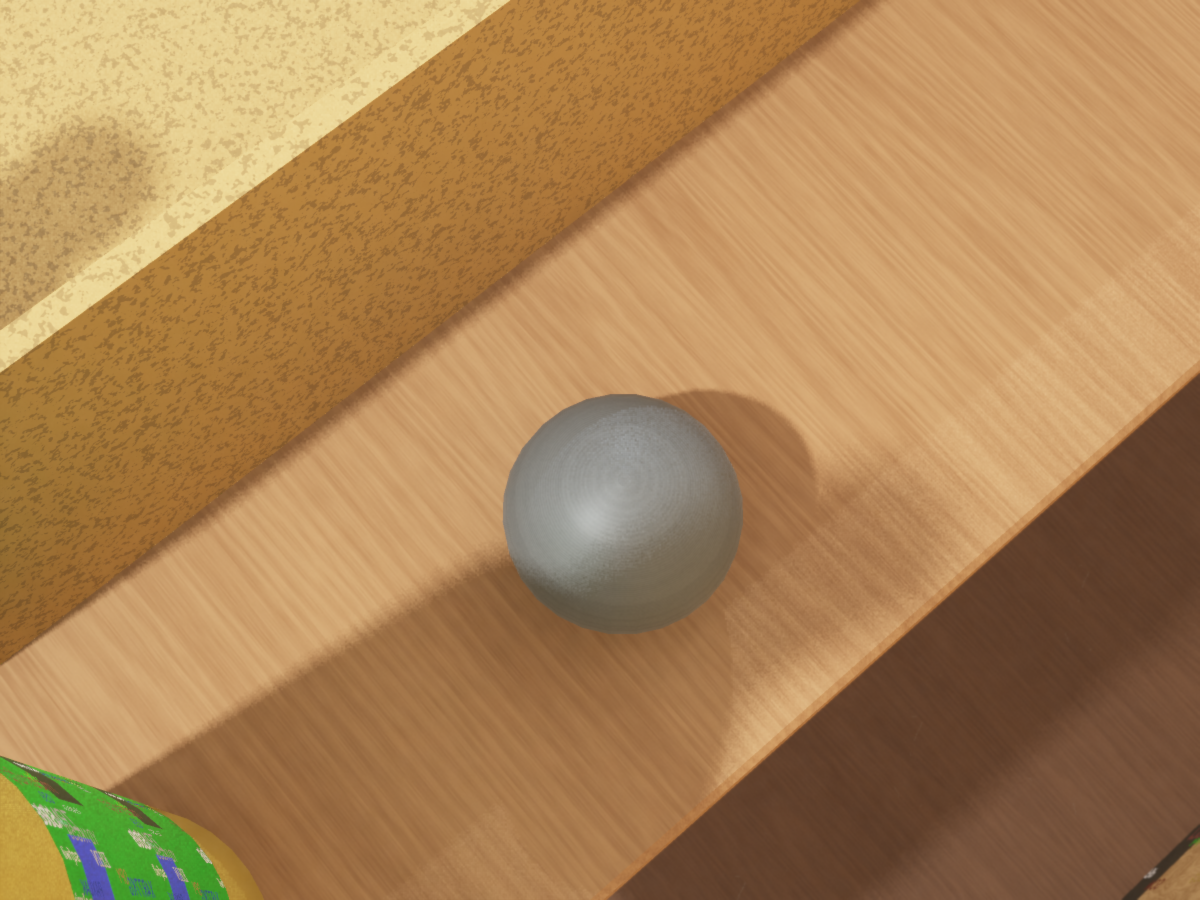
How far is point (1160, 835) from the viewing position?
100.8 cm

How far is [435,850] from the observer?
386 millimetres

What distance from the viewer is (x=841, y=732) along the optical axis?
1027 millimetres

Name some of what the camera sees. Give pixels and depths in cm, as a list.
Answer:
- ball (622,514): 35.3 cm

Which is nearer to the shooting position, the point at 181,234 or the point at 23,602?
the point at 181,234

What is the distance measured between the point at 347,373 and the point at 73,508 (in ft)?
0.26

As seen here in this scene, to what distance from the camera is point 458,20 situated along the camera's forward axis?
1.038 feet

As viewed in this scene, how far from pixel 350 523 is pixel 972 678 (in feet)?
2.33

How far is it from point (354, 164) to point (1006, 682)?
31.64 inches

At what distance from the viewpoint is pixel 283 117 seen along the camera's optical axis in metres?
0.44

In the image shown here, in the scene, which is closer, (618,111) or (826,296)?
(618,111)

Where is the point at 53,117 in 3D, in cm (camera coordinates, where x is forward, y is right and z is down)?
(44.1, -15.0, -9.1)

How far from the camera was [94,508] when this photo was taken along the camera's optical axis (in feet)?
1.20

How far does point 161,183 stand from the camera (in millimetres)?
435

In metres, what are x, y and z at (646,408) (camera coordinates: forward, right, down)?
(0.368, 0.011, -0.009)

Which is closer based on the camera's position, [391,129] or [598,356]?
[391,129]

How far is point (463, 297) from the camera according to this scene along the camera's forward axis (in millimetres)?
422

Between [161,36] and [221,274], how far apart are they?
0.511 feet
